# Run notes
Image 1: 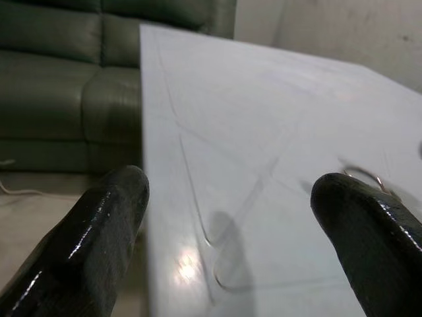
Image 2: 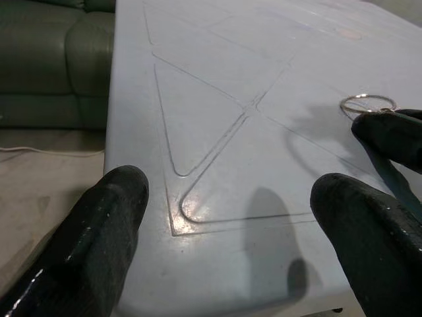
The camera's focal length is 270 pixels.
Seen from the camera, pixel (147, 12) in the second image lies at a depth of 331 millimetres.
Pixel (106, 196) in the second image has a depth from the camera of 73 millimetres.
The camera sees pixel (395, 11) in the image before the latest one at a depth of 940 millimetres.
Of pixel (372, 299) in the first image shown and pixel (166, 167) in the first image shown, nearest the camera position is pixel (372, 299) in the first image shown.
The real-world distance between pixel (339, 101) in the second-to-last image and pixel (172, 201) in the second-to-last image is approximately 423 millimetres.
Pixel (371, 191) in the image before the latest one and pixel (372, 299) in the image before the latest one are 29 millimetres apart.
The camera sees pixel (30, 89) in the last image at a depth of 854 millimetres.
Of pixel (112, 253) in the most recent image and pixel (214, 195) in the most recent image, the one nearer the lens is pixel (112, 253) in the most recent image.
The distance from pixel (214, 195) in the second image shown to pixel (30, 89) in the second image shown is 964 millimetres.
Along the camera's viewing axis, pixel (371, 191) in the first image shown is 78 millimetres out.
